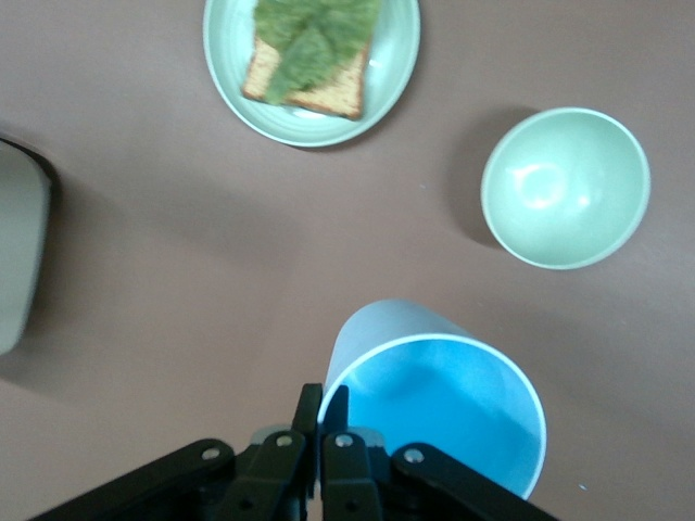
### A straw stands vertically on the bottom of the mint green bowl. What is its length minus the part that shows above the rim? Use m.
0.048

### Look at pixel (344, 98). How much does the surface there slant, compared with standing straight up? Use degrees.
89

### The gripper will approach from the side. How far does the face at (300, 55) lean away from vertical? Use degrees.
84

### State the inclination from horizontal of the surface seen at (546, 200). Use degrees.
6

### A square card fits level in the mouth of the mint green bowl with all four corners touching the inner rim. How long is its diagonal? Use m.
0.126

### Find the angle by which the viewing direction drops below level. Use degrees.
77

